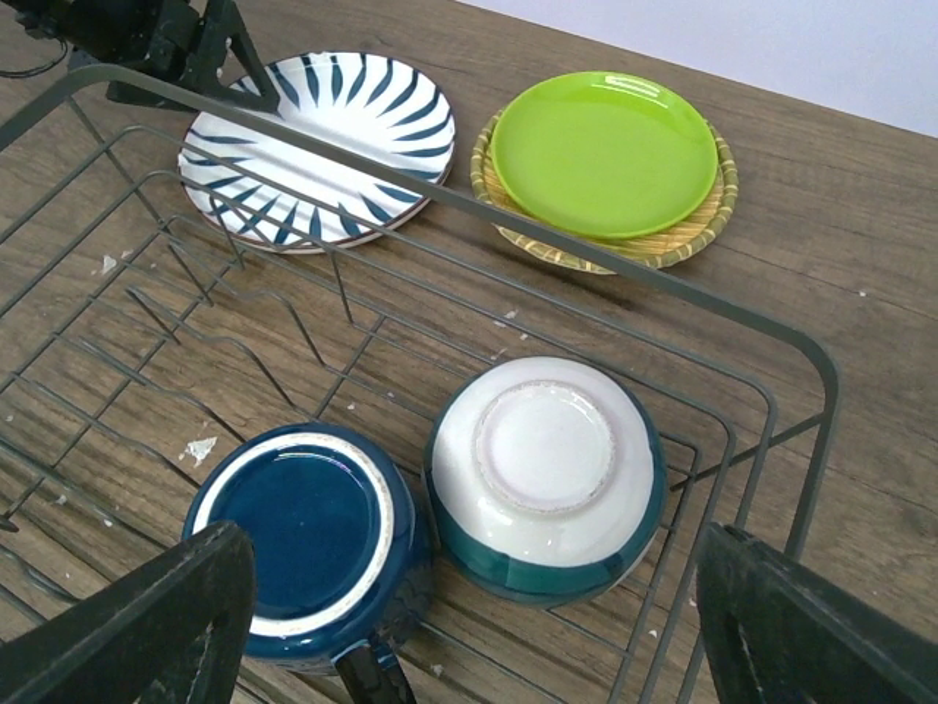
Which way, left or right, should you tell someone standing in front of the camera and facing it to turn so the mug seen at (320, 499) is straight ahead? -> Right
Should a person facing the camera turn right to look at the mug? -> Yes
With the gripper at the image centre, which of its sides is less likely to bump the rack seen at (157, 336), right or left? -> Right
